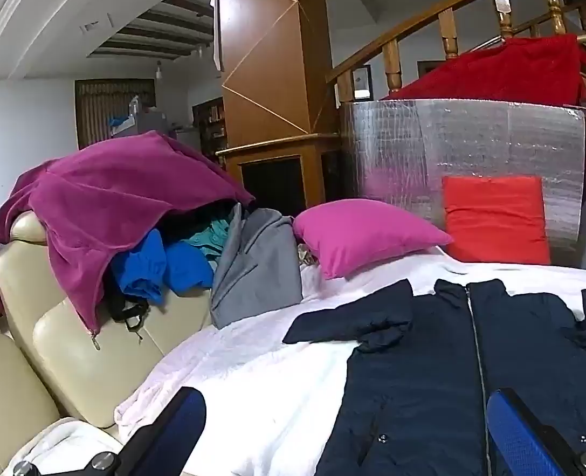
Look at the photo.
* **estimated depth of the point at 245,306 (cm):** 85.6
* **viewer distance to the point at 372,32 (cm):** 396.5
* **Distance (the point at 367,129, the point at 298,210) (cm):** 43.6
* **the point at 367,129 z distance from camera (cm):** 128.0
